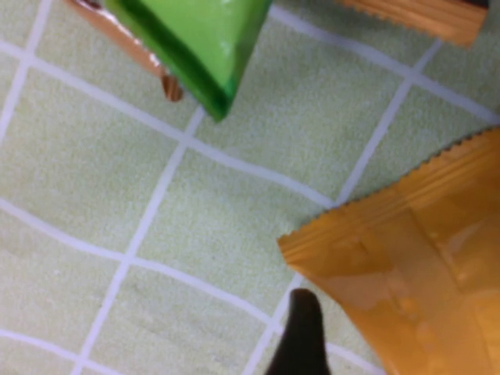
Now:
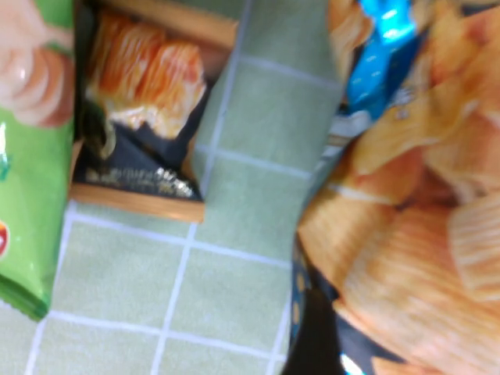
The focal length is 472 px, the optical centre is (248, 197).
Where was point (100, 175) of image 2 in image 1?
out of view
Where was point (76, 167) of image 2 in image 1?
out of view
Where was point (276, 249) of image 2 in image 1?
out of view
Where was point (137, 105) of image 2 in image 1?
out of view
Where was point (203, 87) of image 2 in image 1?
out of view
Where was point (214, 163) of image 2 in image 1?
out of view
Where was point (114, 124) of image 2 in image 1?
out of view
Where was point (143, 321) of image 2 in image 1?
[317, 180]
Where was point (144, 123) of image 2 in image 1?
out of view
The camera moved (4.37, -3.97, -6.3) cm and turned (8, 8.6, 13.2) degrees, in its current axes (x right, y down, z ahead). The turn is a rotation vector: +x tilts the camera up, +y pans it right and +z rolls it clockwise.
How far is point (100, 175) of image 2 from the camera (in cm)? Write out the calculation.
Same point in image 1: out of view, so can't triangulate
Depth ≈ 18.0 cm
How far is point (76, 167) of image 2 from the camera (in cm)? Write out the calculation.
Same point in image 1: out of view, so can't triangulate
Depth ≈ 18.1 cm
